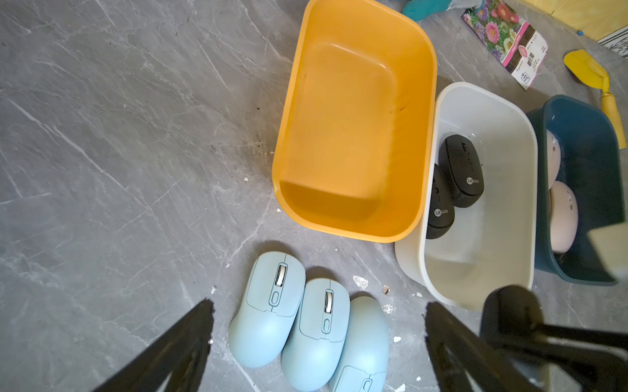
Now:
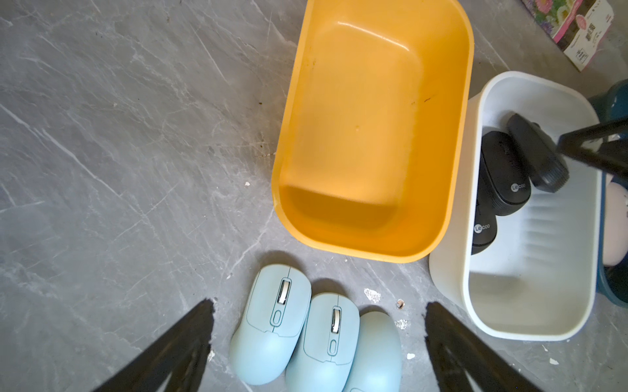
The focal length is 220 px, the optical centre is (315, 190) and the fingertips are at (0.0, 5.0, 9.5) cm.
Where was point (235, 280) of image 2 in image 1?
[233, 269]
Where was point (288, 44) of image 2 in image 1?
[283, 59]
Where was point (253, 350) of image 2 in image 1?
[252, 330]
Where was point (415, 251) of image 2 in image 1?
[396, 232]
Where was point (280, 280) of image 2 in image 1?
[277, 265]
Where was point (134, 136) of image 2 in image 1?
[141, 134]
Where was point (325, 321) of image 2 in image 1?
[319, 302]
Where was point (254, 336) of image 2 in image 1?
[253, 317]
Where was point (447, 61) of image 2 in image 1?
[417, 76]
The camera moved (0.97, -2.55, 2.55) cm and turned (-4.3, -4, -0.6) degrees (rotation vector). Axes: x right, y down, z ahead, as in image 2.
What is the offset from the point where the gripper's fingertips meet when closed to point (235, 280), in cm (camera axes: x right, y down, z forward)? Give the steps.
Same point in image 1: (233, 269)
Lens distortion: small
With the camera's turn undone = (233, 269) rotated by (4.3, 4, 0.6) degrees = (251, 249)
Shift in y = 249 − 280 = -31 px
Pixels from centre = 249 − 190 = 59 px
Depth = (focal length × move down − pixels from centre × move ahead) / shift = (220 × (-2.55) − 59 × 2.55) / (-31) = (-561 − 150.45) / (-31) = -711.45 / (-31) = 23.0 cm
Right of the camera ≈ -8.4 cm
Down from the camera ≈ 8.9 cm
Offset = (right, down, depth) − fingertips = (-8.4, 8.9, 23.0) − (0.0, 5.0, 9.5) = (-8.4, 3.9, 13.5) cm
Between the fingers? no
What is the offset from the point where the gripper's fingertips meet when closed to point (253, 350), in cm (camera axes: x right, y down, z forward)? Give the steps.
Same point in image 1: (252, 330)
Lens distortion: small
With the camera's turn undone = (252, 330) rotated by (4.3, 4, 0.6) degrees = (269, 305)
Shift in y = 305 − 350 = -45 px
Pixels from centre = 305 − 190 = 115 px
Depth = (focal length × move down − pixels from centre × move ahead) / shift = (220 × (-2.55) − 115 × 2.55) / (-45) = (-561 − 293.25) / (-45) = -854.25 / (-45) = 19.0 cm
Right of the camera ≈ -5.4 cm
Down from the camera ≈ 13.0 cm
Offset = (right, down, depth) − fingertips = (-5.4, 13.0, 19.0) − (0.0, 5.0, 9.5) = (-5.4, 8.0, 9.5) cm
Between the fingers? no
